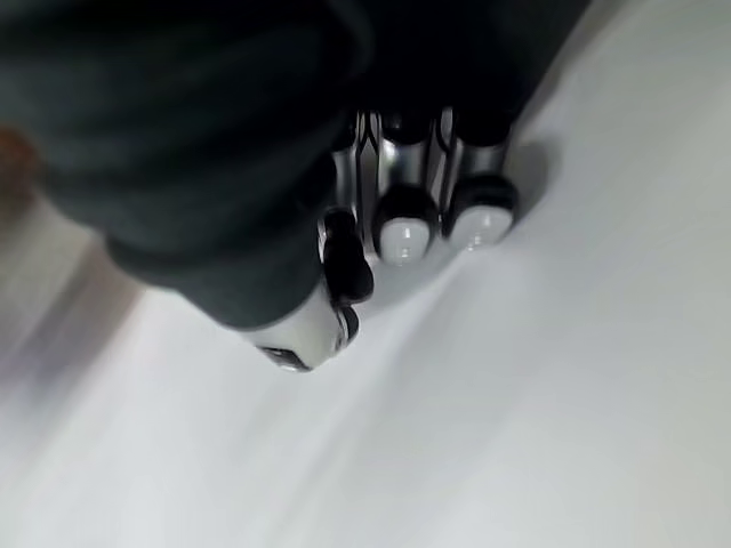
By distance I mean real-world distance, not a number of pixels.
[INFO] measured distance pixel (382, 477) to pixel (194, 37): 15.2 centimeters
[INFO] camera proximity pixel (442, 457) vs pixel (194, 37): Pixel (194, 37)
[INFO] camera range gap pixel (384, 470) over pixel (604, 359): 2.7 centimeters
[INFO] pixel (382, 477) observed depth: 14.3 centimeters
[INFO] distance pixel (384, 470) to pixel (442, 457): 2.6 centimeters
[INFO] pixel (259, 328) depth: 8.5 centimeters
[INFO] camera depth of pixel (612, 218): 12.4 centimeters
